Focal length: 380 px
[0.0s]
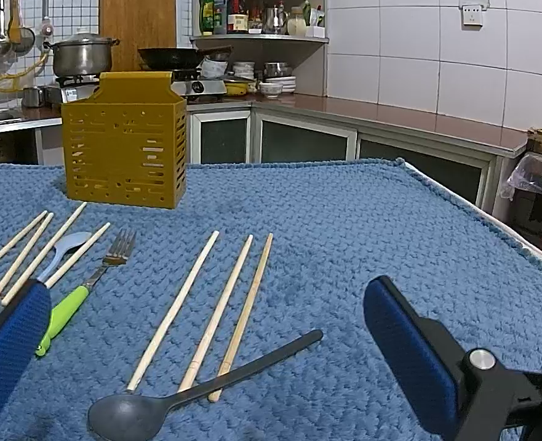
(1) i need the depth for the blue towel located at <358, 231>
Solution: 43.0 centimeters
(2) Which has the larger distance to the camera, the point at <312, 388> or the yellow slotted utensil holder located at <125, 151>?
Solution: The yellow slotted utensil holder located at <125, 151>
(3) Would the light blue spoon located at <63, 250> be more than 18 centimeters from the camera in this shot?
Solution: Yes
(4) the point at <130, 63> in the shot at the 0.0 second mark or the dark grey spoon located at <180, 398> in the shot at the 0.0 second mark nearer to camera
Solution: The dark grey spoon located at <180, 398> in the shot at the 0.0 second mark
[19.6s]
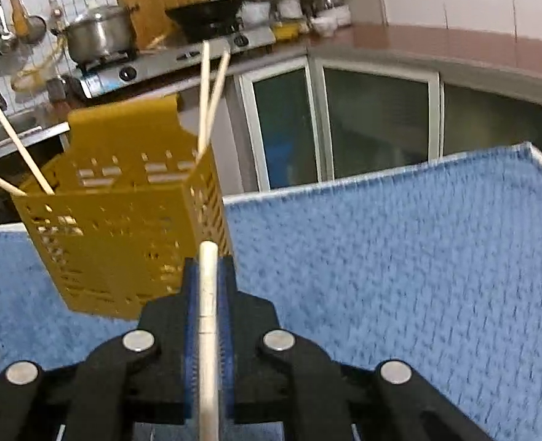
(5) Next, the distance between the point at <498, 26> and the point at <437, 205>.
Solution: 125.2 centimeters
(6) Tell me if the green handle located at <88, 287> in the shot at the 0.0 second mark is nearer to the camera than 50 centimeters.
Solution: Yes
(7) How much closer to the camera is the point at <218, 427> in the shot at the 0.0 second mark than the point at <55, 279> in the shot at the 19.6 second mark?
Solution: 10.8 centimeters
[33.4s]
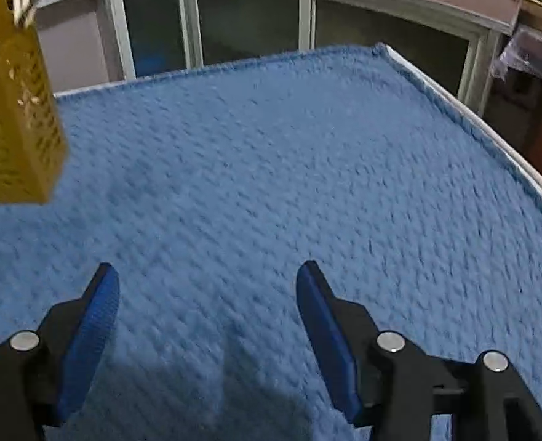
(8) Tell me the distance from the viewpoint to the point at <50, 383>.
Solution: 6.3 centimeters
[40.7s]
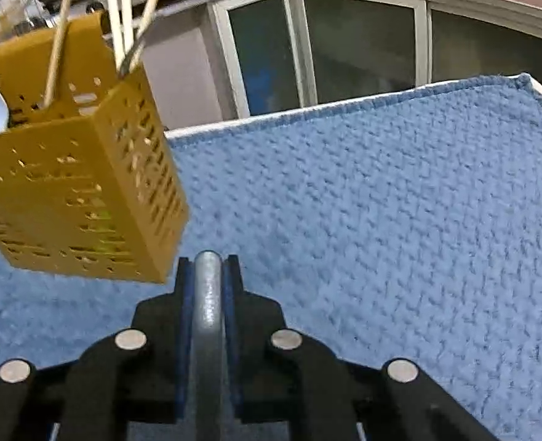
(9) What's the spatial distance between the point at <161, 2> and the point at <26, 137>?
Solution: 100.8 centimeters
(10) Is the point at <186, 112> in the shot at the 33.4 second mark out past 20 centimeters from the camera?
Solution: Yes
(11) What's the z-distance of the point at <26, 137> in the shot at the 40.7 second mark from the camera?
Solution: 16.8 centimeters
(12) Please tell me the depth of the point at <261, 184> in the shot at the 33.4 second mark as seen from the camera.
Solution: 28.7 centimeters
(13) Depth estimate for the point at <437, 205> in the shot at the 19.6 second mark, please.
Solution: 38.7 centimeters
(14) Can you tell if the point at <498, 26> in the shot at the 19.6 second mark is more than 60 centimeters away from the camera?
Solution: Yes
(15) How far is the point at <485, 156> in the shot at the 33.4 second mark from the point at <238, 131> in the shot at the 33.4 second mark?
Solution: 24.5 centimeters
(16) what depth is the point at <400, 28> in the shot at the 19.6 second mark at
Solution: 141.5 centimeters
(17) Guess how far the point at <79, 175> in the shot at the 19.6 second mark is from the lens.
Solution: 31.1 centimeters
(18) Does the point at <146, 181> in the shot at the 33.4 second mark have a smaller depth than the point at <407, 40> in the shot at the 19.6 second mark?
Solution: Yes
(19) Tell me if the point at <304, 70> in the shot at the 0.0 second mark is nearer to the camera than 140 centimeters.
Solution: No
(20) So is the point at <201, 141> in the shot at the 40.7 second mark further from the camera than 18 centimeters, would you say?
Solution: Yes
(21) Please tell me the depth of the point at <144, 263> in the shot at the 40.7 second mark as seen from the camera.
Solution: 23.3 centimeters
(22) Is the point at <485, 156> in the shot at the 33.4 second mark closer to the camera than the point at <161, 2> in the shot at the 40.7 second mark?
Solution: Yes
